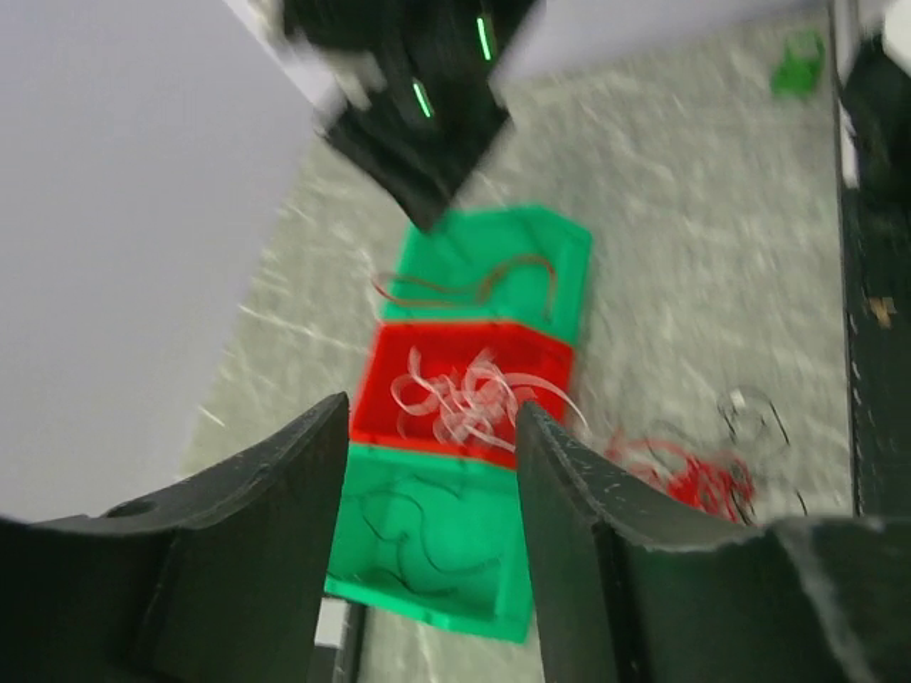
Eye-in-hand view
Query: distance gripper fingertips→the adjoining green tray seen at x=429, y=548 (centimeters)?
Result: Approximately 38.5 cm.
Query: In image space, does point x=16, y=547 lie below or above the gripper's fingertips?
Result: Below.
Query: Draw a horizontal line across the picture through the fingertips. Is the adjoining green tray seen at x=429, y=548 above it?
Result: No.
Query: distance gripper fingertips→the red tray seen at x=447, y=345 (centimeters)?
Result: Approximately 37.7 cm.
